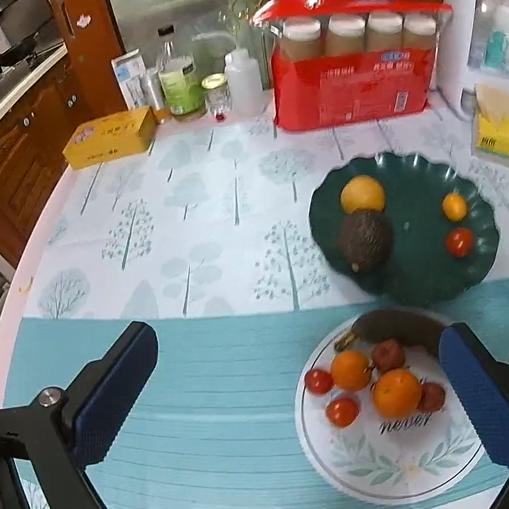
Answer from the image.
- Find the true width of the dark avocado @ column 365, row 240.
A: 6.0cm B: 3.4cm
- A
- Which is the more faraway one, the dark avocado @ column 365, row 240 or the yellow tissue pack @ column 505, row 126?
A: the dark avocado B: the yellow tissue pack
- B
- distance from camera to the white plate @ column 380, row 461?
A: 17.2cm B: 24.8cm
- B
